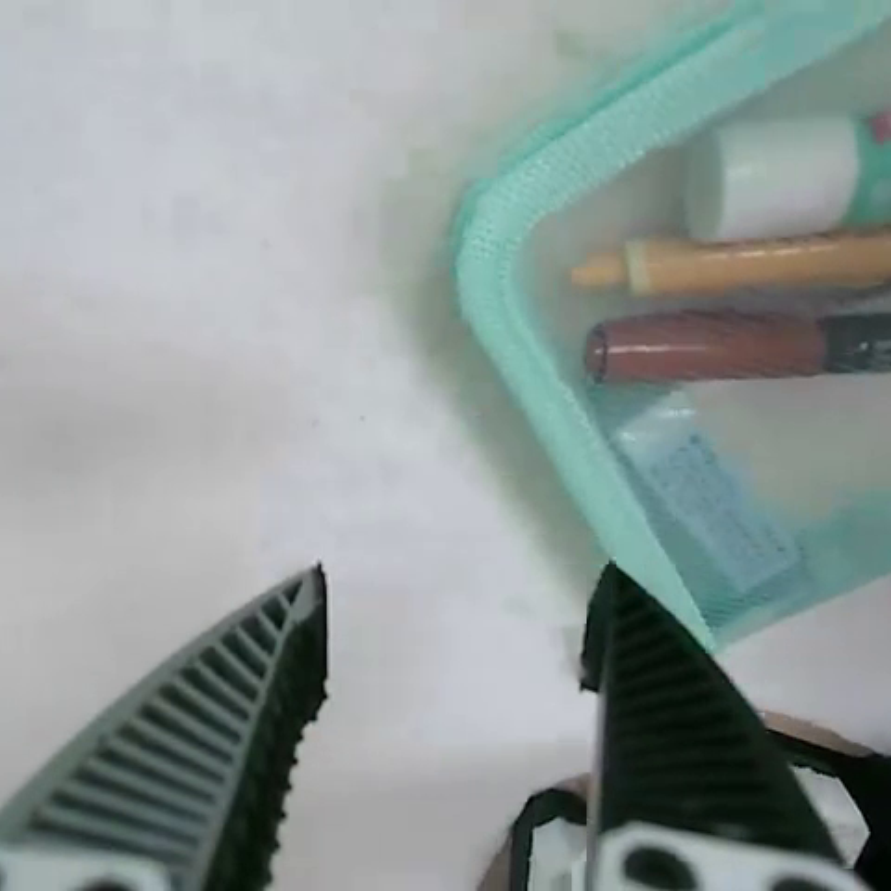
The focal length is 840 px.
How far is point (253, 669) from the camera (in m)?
0.105
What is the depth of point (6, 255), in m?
0.158
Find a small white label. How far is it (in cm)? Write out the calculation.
Position in the image: (747, 546)
Edge pixels: (678, 520), (735, 476)
Size in the image = √((735 − 678)² + (520 − 476)²) = 72 px
Physical size ≈ 1.7 cm
Depth = focal length × physical size / size in the image = 840 × 1.7 / 72 = 19.8 cm
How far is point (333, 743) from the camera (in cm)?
23.3
